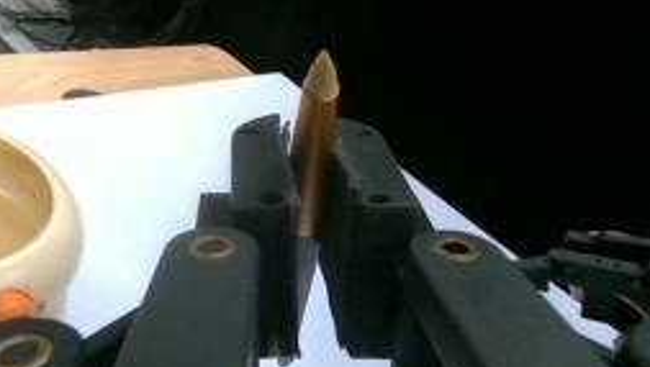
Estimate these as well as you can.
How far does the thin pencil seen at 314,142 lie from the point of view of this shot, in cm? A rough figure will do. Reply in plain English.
About 10 centimeters from the camera.
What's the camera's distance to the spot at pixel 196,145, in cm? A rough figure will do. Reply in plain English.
Looks like 46 centimeters.
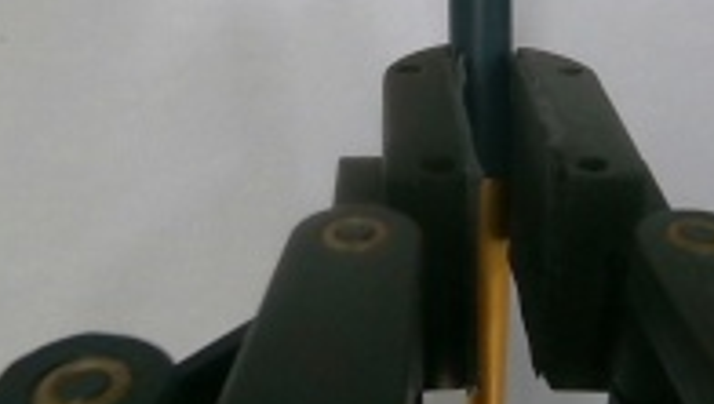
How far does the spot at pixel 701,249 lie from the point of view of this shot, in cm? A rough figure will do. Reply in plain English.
About 7 centimeters from the camera.
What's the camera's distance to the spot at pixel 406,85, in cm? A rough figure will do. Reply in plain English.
Looks like 10 centimeters.
